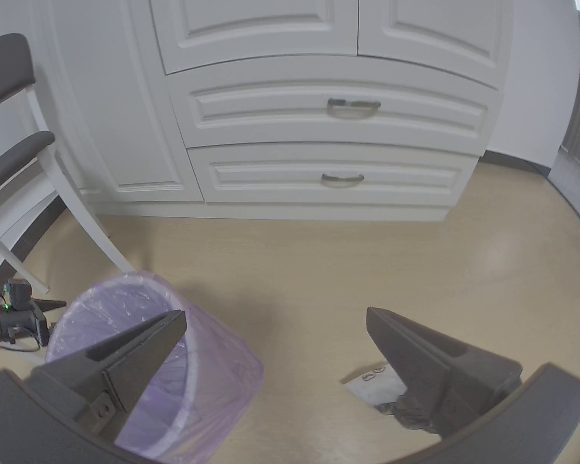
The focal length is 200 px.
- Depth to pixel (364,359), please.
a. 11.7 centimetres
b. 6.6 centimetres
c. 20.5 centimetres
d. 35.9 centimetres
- d
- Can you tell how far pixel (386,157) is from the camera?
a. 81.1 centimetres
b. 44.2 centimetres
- b
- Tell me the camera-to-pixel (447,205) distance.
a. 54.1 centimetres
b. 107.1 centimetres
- a
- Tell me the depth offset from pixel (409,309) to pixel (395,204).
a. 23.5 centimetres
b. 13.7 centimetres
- b
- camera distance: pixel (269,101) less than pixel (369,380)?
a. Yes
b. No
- b
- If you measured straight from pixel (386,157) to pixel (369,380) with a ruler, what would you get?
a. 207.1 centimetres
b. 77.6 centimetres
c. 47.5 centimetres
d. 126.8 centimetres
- c
